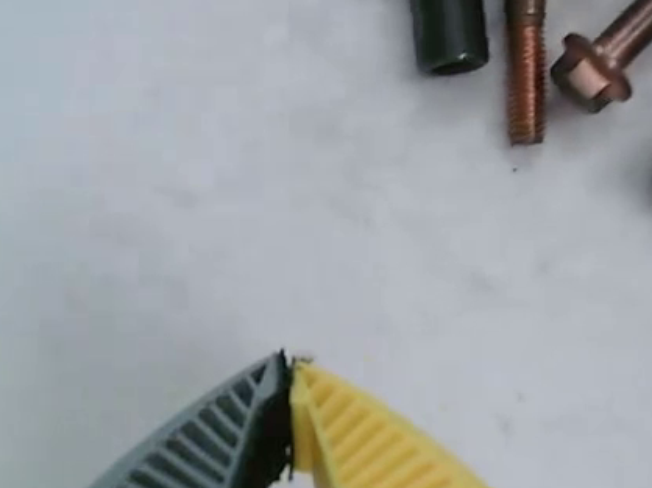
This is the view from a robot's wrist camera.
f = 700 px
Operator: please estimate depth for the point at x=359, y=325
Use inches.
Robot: 7.7 inches
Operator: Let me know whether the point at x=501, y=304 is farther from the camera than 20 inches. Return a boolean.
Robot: false
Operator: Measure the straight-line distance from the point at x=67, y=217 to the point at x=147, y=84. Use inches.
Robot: 2.0 inches
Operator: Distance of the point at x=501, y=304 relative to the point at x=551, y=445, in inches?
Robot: 1.5 inches
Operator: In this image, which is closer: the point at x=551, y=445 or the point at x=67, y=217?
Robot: the point at x=551, y=445
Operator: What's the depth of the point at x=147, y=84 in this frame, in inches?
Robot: 8.4 inches
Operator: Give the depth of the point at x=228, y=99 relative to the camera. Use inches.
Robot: 8.1 inches
